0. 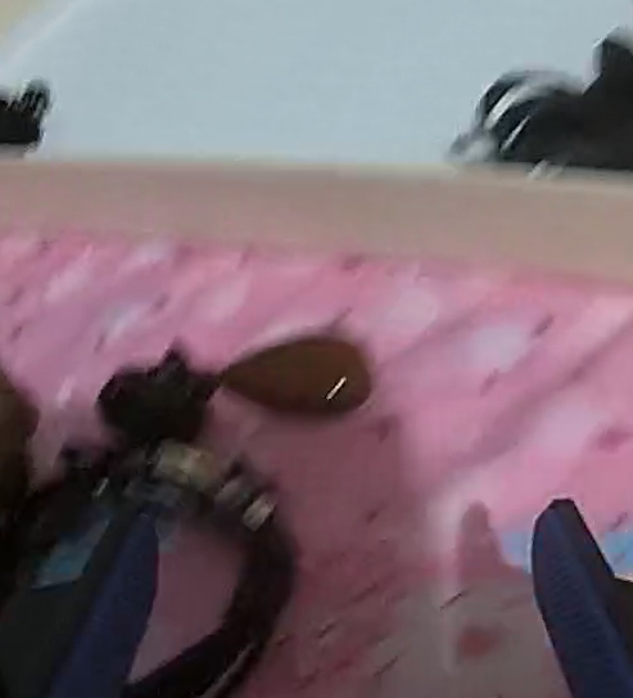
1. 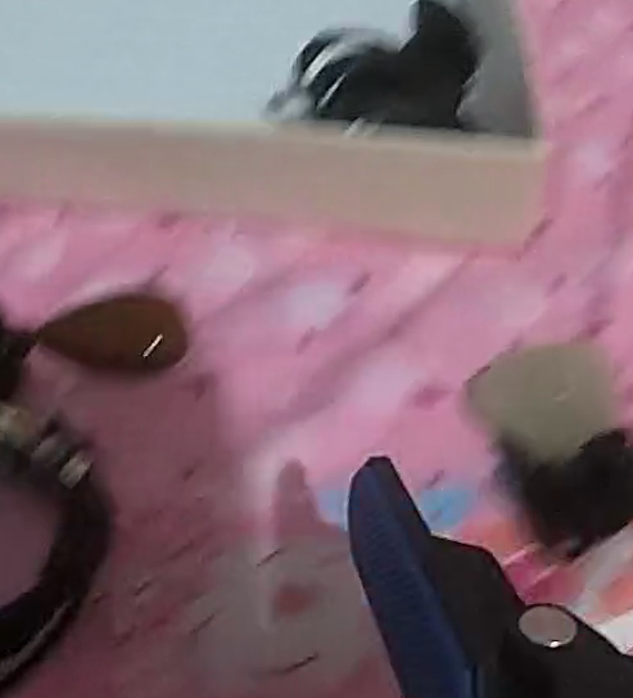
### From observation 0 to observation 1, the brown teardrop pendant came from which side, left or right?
Right.

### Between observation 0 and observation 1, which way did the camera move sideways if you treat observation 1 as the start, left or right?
Left.

